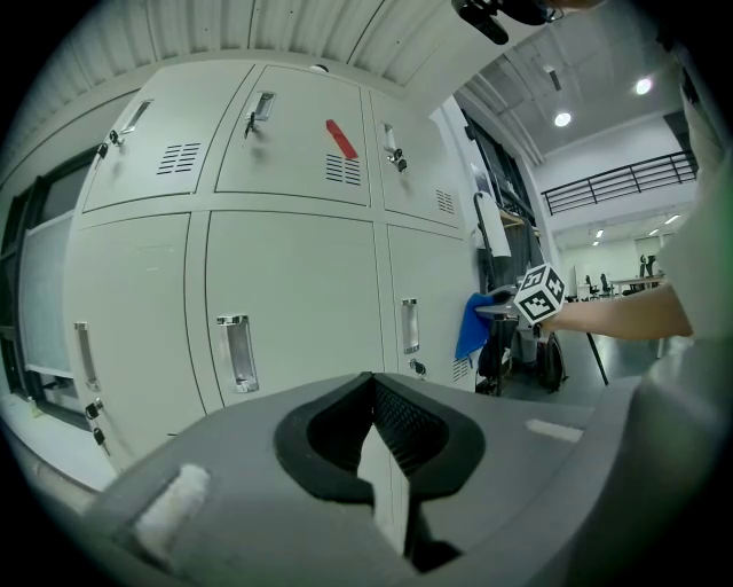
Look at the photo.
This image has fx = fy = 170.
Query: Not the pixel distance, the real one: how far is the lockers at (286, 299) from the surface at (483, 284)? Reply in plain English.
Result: Estimated: 55.9in.
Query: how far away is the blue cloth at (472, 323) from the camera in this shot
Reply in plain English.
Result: Approximately 15.5in.
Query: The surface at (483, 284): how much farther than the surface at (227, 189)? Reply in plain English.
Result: That's about 40.5in.
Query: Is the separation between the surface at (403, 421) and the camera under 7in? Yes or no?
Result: Yes
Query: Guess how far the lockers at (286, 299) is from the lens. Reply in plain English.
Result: 8.8in from the camera.
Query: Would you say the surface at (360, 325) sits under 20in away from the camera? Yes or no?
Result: Yes
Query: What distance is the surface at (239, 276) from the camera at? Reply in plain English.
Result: I'd estimate 7.7in.
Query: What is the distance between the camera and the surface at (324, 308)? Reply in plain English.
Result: Roughly 9.8in from the viewpoint.
